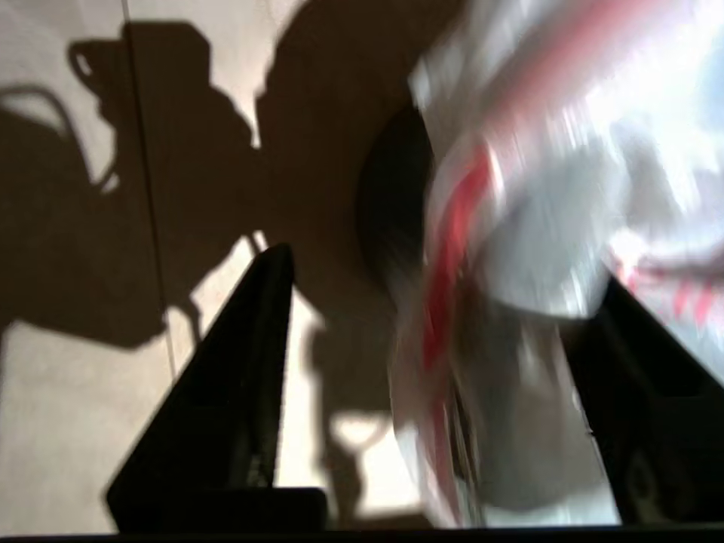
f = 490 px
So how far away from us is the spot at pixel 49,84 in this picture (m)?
Approximately 0.299 m.

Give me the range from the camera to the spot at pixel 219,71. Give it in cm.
Approximately 31.8 cm.

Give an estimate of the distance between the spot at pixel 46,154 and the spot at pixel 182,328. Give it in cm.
Approximately 14.2 cm.

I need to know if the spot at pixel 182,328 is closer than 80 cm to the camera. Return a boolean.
True

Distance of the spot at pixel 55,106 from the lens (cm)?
Approximately 30.3 cm.

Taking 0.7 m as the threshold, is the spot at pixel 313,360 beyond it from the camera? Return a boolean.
False

